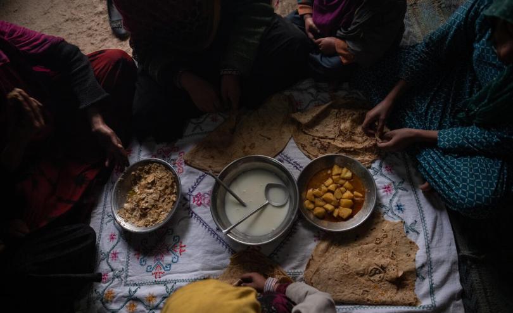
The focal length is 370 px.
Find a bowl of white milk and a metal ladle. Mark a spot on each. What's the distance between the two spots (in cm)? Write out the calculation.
Bowl of white milk: pixel (254, 197), depth ≈ 101.6 cm
Metal ladle: pixel (265, 203), depth ≈ 98.6 cm
Gap across the image ≈ 3.3 cm
Depth gap = 101.6 − 98.6 = 3.0 cm
Total distance = √(gap across the image² + depth gap²) = √(3.3² + 3.0²) = 4.5 cm
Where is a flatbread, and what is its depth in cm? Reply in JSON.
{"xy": [367, 265], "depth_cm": 94.0}
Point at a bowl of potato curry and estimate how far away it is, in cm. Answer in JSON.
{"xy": [336, 192], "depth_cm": 99.1}
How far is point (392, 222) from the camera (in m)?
0.98
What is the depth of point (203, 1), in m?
0.96
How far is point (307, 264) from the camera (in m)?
0.97
